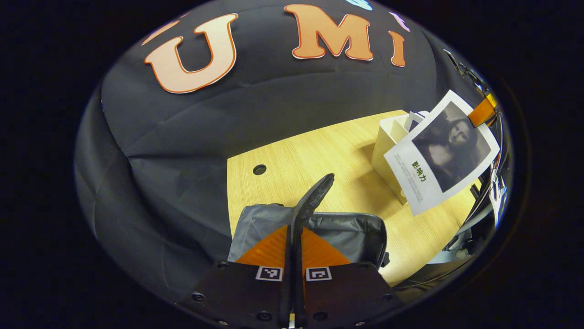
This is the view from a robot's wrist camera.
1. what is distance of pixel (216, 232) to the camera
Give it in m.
The camera is 0.819 metres from pixel (216, 232).
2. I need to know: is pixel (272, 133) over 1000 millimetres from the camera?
no
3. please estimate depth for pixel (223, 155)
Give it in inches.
Roughly 24.7 inches from the viewpoint.
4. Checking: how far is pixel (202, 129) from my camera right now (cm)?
The depth is 48.0 centimetres.
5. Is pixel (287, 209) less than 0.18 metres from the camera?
no
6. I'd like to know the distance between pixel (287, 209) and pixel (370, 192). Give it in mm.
That's roughly 286 millimetres.
